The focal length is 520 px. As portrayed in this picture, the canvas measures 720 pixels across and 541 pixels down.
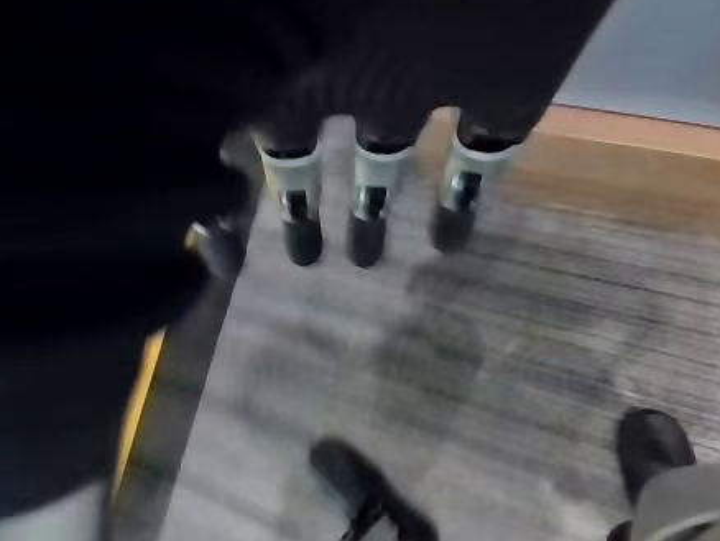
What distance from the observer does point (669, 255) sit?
55.2 cm

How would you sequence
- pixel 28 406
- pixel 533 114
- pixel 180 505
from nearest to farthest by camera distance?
pixel 28 406 → pixel 533 114 → pixel 180 505

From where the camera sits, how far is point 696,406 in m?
0.524

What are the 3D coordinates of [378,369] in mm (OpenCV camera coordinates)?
(22, 117, 609)

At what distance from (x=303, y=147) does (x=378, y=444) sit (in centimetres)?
50.0

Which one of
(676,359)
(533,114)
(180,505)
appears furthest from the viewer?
(180,505)

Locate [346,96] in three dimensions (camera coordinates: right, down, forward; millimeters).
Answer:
(-3, -32, 99)

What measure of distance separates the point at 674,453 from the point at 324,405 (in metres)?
0.349

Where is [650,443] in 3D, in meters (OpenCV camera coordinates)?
(0.269, 0.163, 0.510)

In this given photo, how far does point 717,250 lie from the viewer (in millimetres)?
542

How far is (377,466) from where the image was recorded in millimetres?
589

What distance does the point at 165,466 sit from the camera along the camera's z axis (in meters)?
0.659

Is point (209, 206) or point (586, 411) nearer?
point (209, 206)

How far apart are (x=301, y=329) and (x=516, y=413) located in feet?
0.868

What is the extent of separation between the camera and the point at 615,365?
546 mm

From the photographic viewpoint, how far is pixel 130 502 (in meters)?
0.662

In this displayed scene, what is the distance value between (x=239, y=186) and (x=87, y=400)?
36 millimetres

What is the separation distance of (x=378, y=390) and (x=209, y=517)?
27.6cm

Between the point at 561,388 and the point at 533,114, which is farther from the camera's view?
the point at 561,388

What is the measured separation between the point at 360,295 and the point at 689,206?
1.078 ft

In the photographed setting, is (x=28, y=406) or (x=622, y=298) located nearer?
(x=28, y=406)

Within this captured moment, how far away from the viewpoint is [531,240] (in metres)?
0.590

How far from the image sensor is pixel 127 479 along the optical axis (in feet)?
2.201
